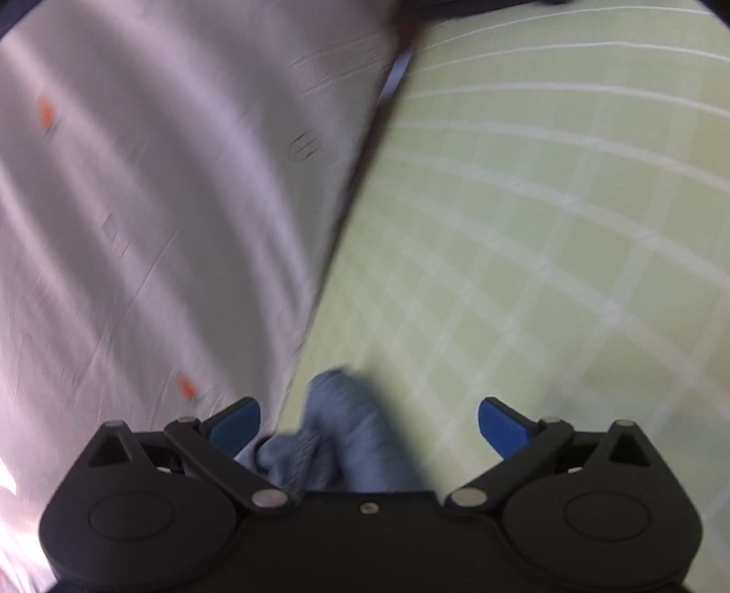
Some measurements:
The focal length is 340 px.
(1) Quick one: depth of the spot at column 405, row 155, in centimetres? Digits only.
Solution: 33.1
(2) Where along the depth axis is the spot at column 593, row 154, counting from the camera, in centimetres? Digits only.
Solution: 15.2
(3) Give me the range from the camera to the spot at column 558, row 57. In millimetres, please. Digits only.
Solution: 166
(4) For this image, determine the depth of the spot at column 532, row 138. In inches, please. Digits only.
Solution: 7.5
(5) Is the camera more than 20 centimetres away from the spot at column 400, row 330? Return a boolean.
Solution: true
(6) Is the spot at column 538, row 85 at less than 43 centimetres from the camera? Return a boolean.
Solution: true
